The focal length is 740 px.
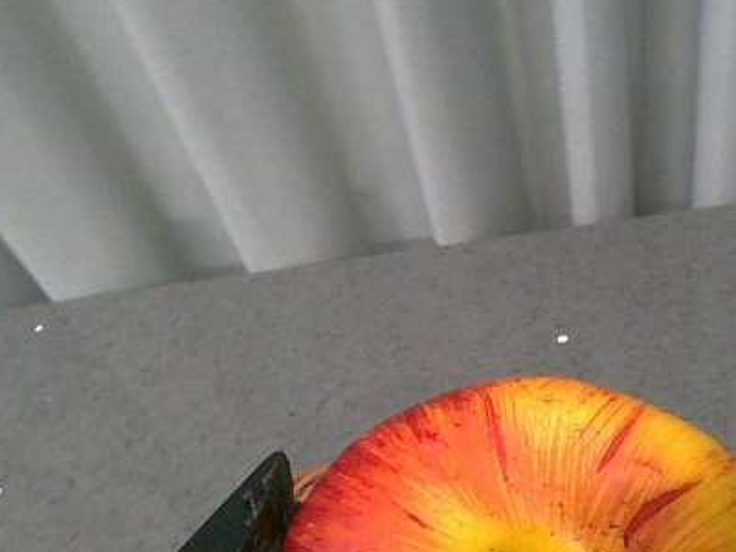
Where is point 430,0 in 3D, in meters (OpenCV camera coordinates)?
(0.036, -0.155, 0.417)

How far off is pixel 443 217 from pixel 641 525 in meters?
0.442

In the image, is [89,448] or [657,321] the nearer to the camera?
[657,321]

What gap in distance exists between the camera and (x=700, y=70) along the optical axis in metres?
0.438

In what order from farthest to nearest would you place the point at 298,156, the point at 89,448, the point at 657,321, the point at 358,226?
the point at 358,226 > the point at 298,156 > the point at 89,448 > the point at 657,321

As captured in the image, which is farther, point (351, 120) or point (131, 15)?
point (351, 120)

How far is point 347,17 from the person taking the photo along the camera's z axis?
1.493 ft

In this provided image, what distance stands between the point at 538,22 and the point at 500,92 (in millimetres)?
51

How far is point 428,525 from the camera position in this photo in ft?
0.256

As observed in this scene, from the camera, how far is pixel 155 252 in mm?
591

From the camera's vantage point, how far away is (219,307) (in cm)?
53.2

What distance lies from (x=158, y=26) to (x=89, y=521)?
27.9cm

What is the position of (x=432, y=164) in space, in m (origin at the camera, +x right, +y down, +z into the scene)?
(0.043, -0.073, 0.482)

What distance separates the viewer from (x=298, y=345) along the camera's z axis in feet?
1.579

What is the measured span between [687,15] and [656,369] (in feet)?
0.711

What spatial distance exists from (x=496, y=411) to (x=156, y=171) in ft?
1.717

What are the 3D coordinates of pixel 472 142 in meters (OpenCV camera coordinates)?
(0.069, -0.087, 0.477)

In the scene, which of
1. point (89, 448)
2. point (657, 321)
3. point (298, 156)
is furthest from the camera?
point (298, 156)

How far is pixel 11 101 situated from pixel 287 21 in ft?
0.599

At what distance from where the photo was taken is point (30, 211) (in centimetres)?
53.7

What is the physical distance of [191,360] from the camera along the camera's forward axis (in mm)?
498

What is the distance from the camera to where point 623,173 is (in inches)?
19.11

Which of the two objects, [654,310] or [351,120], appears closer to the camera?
[654,310]
